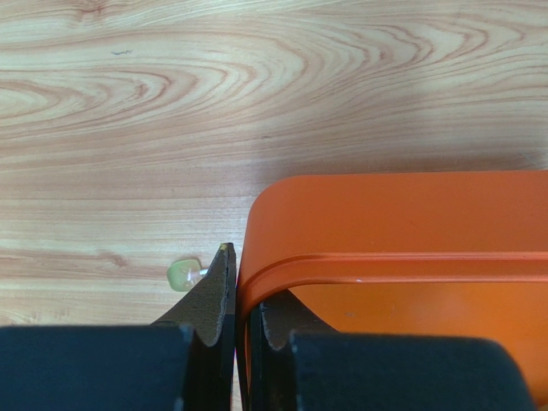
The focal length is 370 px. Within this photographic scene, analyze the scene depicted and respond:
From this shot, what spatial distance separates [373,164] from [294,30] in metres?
0.09

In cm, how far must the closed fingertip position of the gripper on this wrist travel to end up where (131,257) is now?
13.0

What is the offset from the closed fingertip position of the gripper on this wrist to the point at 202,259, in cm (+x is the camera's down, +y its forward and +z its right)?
(1.5, 9.3, -3.5)

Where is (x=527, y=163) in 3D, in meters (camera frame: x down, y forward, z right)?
(-0.024, 0.222, 0.144)

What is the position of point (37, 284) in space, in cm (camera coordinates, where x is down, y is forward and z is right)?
(5.7, 25.2, -17.0)

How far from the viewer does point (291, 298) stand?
9.1 cm

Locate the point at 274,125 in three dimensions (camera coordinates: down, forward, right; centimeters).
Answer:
(-4.9, 22.9, 0.0)

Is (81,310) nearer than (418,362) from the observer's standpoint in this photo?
No

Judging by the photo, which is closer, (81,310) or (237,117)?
(237,117)

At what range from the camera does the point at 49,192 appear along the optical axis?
0.24 meters

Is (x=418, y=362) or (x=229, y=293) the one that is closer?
(x=418, y=362)

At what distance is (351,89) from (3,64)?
23.1 centimetres

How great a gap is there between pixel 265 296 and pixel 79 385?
0.206 feet

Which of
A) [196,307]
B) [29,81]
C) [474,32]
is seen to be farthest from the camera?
[29,81]

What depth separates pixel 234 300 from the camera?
90mm

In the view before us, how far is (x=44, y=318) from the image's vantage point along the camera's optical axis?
25.5 cm

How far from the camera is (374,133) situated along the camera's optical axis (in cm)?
22.6

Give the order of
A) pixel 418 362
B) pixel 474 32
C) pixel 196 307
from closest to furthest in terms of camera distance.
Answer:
1. pixel 418 362
2. pixel 196 307
3. pixel 474 32

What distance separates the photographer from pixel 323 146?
22.9 cm

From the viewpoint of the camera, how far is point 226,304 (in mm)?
85

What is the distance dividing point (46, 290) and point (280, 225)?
226 millimetres

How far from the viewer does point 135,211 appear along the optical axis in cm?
24.1

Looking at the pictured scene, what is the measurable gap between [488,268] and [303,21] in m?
0.18

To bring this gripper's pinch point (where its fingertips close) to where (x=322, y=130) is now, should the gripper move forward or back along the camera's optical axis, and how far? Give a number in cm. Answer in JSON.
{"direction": "forward", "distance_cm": 7.9}

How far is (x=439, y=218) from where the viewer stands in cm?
10.5

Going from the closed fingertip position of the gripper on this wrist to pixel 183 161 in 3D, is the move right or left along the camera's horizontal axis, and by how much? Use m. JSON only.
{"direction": "left", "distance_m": 0.047}

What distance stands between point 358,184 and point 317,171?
10.6 centimetres
